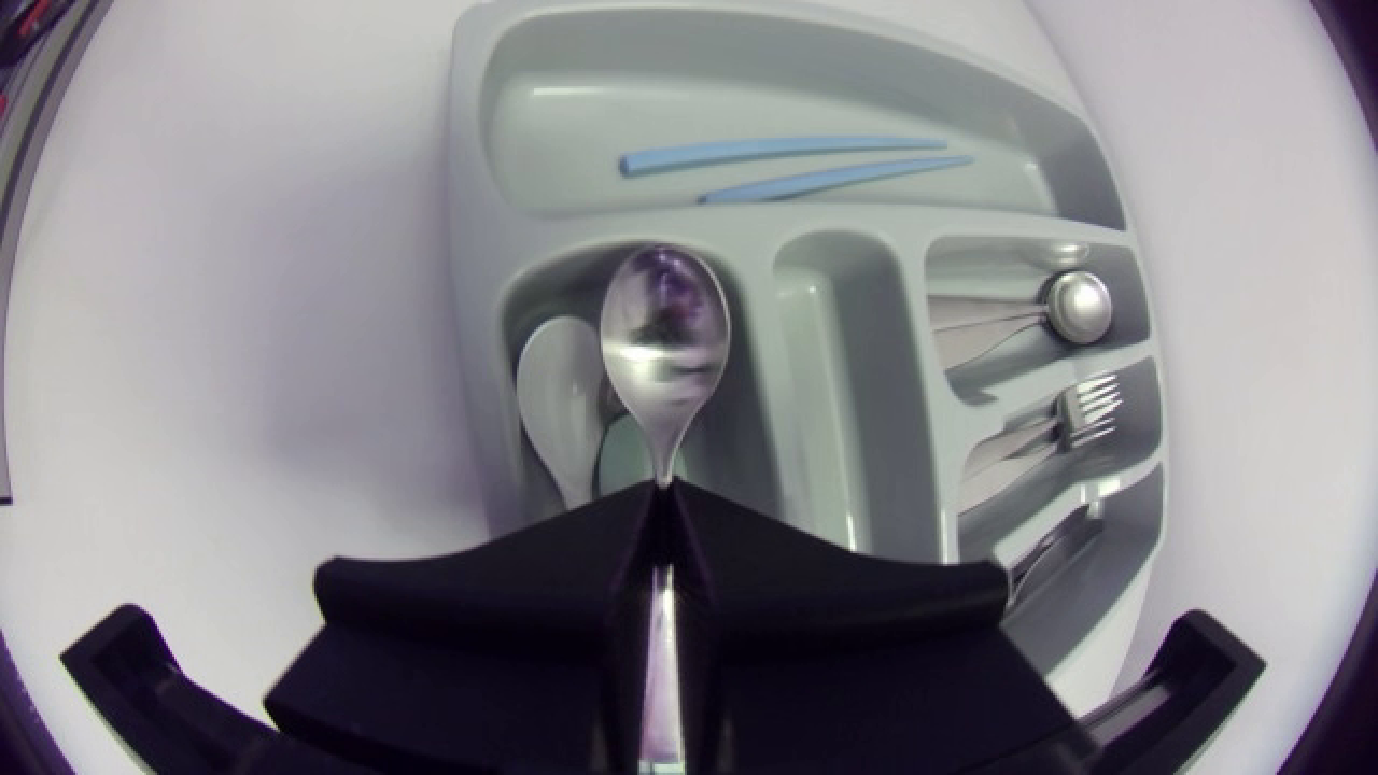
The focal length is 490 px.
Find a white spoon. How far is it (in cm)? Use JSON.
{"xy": [556, 399], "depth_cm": 12.3}
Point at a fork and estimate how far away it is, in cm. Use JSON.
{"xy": [1088, 403], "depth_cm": 20.3}
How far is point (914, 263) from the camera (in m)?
0.13
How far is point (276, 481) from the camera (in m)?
0.11
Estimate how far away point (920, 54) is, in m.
0.15
